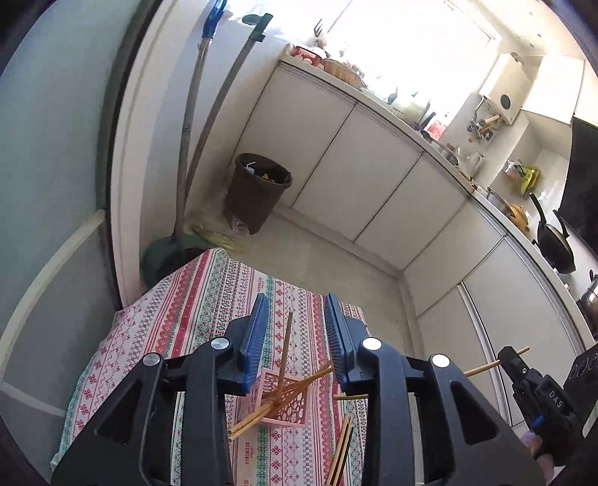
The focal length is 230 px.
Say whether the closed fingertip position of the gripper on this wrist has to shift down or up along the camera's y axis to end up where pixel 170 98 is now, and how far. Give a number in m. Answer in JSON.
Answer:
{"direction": "up", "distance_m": 0.321}

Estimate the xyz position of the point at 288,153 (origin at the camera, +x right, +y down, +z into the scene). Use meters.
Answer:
(-0.051, -0.437, 1.050)

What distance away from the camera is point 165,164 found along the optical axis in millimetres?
483

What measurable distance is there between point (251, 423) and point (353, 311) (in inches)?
18.82

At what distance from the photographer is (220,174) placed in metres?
1.032

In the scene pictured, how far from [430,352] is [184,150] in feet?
3.886

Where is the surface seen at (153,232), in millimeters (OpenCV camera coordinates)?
(-446, -35, 603)

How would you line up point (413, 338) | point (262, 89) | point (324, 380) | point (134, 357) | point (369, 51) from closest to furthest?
point (134, 357) < point (324, 380) < point (262, 89) < point (413, 338) < point (369, 51)

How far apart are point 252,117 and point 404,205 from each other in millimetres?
888

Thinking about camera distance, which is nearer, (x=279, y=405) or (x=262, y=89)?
(x=279, y=405)

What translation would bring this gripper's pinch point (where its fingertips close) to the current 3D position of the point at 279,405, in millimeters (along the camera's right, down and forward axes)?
(-28, 205, 150)

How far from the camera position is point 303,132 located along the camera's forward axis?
98.5 centimetres

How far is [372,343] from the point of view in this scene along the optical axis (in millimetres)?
77

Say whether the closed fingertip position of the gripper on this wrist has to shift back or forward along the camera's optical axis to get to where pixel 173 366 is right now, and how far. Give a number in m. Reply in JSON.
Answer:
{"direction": "back", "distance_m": 0.065}

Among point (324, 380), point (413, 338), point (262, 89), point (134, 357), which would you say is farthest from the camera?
point (413, 338)

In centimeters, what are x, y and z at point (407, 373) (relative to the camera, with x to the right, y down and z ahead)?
(3.7, 4.4, 6.4)

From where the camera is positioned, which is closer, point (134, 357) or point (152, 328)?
point (134, 357)

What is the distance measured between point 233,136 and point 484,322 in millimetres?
1327

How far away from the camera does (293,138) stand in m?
1.005

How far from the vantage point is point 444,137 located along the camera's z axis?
1.309 meters

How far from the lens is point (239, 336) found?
0.085 metres

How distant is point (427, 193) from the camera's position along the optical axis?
1060 mm

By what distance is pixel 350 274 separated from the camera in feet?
4.023

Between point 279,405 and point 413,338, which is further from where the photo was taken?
point 413,338

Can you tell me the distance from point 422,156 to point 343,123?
1.386 feet

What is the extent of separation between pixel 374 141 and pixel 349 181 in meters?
0.240

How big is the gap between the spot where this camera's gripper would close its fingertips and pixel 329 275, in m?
1.019
